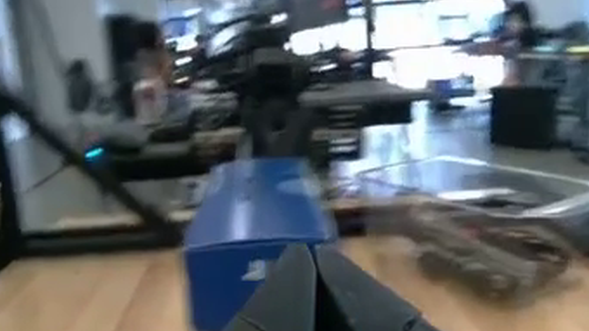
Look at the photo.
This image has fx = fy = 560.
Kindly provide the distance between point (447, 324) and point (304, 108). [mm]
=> 245
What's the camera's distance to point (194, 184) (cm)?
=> 118.0
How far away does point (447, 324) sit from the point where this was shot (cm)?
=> 51.9
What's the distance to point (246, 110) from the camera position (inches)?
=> 21.9
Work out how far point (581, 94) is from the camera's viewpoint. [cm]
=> 484.0
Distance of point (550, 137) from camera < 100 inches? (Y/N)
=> N.
